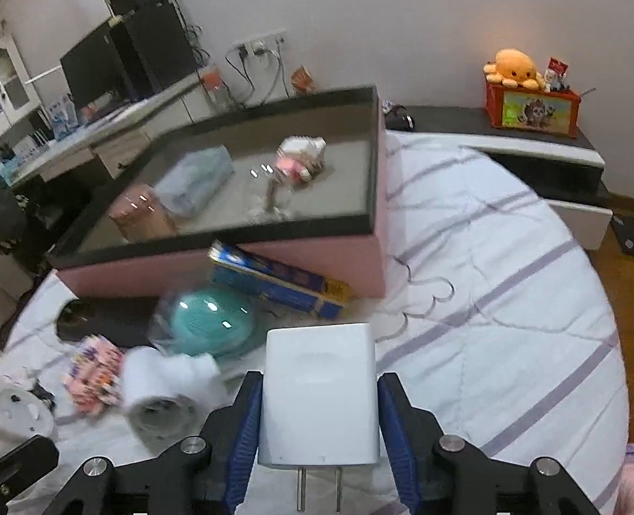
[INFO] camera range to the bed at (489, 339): 6 in.
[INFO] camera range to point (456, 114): 43 in.
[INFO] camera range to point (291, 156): 12 in.
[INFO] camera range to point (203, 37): 48 in.
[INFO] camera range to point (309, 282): 7 in.
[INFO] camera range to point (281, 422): 4 in.
